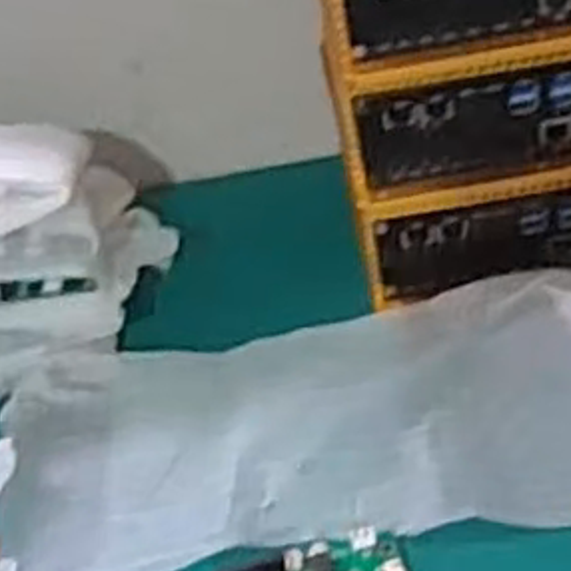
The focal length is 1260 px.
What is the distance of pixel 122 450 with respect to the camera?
2.020 feet

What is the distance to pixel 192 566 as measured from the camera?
551mm

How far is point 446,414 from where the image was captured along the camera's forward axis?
0.594 meters

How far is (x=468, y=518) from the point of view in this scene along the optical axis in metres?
0.538

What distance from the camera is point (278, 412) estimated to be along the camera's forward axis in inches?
24.31

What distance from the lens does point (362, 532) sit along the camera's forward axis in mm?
544

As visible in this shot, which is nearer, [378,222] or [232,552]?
[232,552]

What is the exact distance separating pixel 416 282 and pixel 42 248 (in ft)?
0.621

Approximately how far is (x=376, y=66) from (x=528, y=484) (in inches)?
7.98

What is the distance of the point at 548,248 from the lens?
65.3cm

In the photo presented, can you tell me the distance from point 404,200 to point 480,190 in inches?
1.54

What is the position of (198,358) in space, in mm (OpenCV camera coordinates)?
(-45, 38, 665)

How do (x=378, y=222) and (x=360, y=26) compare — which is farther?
(x=378, y=222)

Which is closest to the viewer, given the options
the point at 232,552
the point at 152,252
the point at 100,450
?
the point at 232,552

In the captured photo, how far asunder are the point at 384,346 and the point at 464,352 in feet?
0.140

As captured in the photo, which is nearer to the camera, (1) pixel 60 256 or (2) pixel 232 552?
(2) pixel 232 552

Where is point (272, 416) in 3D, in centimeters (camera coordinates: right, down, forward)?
(-0.6, 6.3, 61.5)

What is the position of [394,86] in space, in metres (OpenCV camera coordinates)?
(0.051, -0.093, 0.591)

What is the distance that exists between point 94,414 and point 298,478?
121mm

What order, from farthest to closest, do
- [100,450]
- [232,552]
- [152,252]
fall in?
[152,252] > [100,450] > [232,552]

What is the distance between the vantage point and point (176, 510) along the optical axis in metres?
0.579

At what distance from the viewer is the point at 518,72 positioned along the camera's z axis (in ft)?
1.963

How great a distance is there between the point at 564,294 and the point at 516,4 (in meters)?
0.147
